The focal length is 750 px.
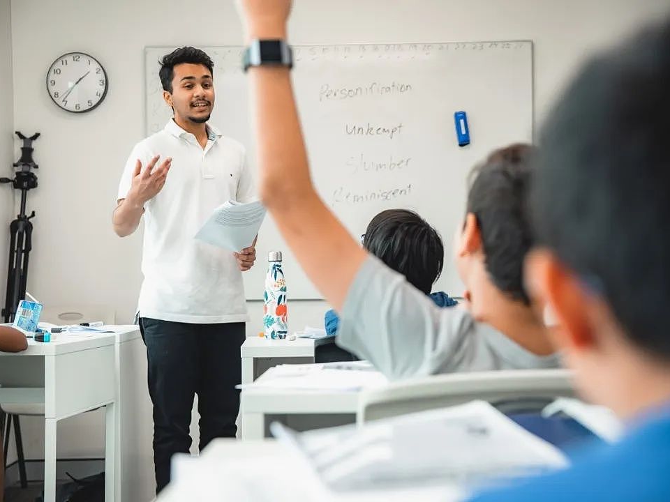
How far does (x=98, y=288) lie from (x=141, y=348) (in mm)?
425

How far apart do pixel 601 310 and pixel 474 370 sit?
65 centimetres

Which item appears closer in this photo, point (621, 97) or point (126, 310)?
point (621, 97)

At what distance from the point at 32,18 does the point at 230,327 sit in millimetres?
2602

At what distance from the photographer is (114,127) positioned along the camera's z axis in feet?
14.2

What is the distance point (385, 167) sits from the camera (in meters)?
4.29

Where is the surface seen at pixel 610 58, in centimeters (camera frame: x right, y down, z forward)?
(12, -9, 34)

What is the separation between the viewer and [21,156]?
4.29 metres

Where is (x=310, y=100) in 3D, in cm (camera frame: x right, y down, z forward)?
(-14, -86, 430)

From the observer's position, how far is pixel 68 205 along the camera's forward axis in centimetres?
434

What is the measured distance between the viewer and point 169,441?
2828mm

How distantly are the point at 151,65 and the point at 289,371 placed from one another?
3.19 metres

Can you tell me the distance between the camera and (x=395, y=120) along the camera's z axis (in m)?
4.30

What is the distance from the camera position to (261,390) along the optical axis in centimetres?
126

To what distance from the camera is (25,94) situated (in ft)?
14.3

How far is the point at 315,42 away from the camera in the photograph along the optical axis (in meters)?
4.34

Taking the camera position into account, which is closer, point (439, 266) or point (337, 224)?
point (337, 224)

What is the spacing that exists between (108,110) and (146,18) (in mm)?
579

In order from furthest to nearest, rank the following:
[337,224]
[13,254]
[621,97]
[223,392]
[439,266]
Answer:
[13,254], [223,392], [439,266], [337,224], [621,97]

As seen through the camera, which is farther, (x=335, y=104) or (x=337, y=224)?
(x=335, y=104)

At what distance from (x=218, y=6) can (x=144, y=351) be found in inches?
80.5

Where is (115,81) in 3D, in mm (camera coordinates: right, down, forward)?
(-1268, -977, 4331)

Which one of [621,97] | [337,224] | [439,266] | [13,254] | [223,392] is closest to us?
[621,97]
